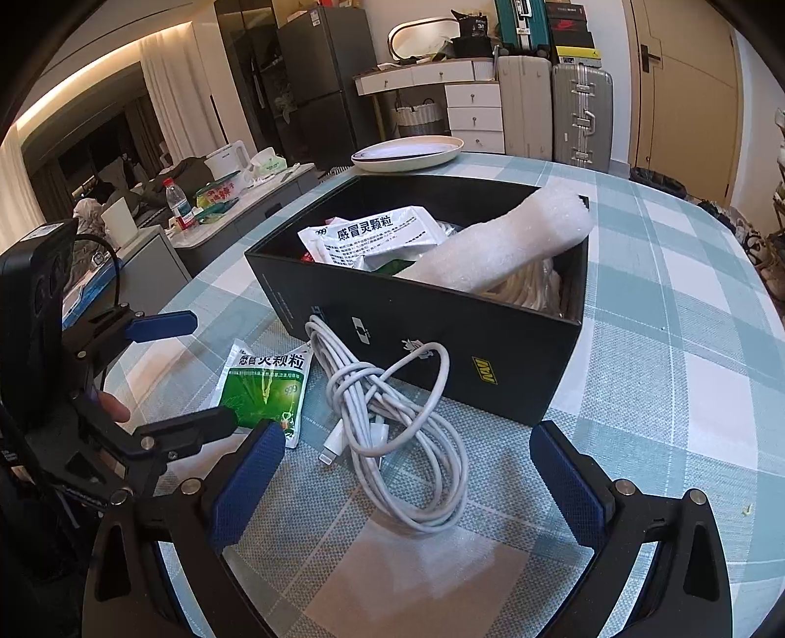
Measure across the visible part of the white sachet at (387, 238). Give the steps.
True size ~ 7.8 cm
Edge pixels: (311, 255), (443, 227)
Size in the image = sqrt((443 - 311)**2 + (255 - 227)**2) = 135 px
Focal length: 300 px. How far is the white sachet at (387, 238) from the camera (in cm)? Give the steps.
Depth = focal length * true size / size in the image = 300 * 7.8 / 135 = 17.3 cm
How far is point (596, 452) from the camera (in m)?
0.121
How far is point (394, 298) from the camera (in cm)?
11.9
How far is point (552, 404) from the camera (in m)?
0.144
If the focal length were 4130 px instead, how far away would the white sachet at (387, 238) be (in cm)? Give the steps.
Depth = focal length * true size / size in the image = 4130 * 7.8 / 135 = 238.6 cm
